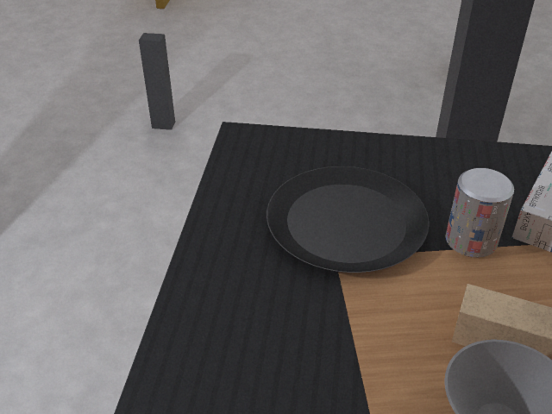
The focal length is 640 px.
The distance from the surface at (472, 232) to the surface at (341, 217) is 19 centimetres.
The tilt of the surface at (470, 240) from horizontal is 90°.
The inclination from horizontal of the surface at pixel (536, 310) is 0°.
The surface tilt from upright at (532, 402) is 38°.
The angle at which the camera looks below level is 40°.
